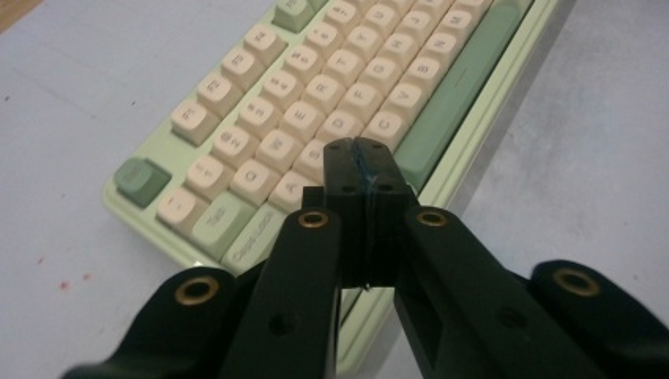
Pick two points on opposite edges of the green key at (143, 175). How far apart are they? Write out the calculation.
Actual span ≈ 2.0 cm
Edges: (126, 198), (153, 162)
Span in pixels = sqrt((153 - 126)^2 + (198 - 162)^2) = 45 px
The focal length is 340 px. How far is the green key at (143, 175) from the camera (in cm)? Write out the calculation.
Distance = focal length * actual span / span in pixels = 340 * 2.0 / 45 = 15.1 cm
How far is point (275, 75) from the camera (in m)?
0.171
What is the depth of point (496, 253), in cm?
15.4
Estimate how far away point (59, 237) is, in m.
0.190
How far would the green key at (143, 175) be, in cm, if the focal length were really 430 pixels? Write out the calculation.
Distance = focal length * actual span / span in pixels = 430 * 2.0 / 45 = 19.1 cm
